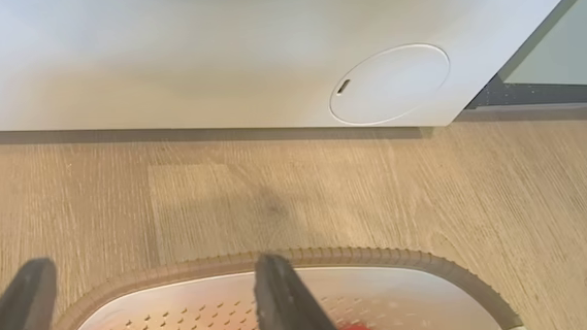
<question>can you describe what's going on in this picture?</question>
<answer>the camera is looking down at a wood-look floor, with the bottom of a white appliance at the top and a pale basket with a beige rim at the bottom. there's a bit of something red in the basket, and two dark gripper fingers poke in at the lower edge.</answer>
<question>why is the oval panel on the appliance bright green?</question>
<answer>it's not green, it's white</answer>
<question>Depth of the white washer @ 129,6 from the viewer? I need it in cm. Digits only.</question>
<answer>35.7</answer>
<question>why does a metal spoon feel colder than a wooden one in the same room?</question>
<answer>metal conducts heat away from your hand faster than wood does.</answer>
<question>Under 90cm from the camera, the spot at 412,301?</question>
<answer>yes</answer>
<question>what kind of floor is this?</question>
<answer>it's a light brown floor with a wood grain look.</answer>
